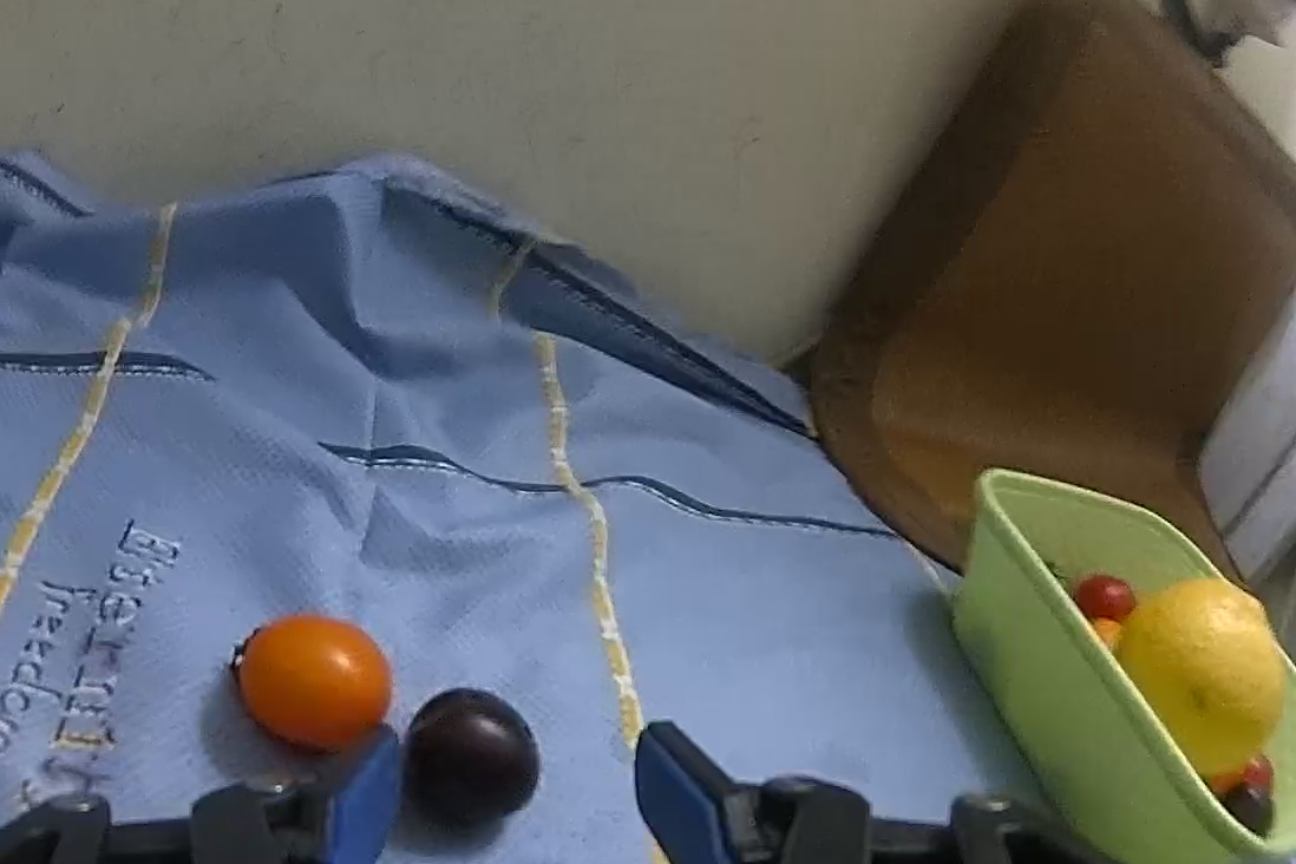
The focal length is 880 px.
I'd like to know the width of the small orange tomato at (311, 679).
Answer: 3.2 centimeters.
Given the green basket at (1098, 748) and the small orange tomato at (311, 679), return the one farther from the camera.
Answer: The green basket.
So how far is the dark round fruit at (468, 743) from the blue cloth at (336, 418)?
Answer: 13.6 centimeters.
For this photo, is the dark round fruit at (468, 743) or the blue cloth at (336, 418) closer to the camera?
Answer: The dark round fruit.
